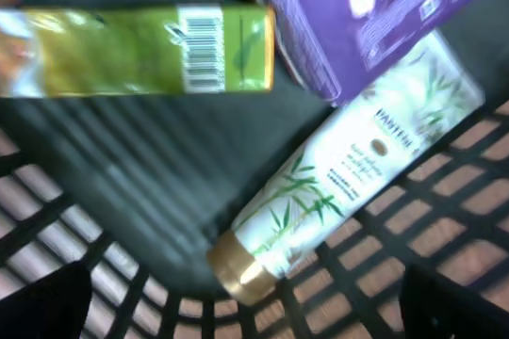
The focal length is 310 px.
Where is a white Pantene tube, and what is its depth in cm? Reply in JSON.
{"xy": [376, 135], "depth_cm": 20.8}
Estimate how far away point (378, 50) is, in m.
0.148
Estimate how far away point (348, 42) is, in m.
0.142
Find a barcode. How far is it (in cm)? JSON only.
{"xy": [200, 19], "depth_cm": 14.7}
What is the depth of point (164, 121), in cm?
21.3
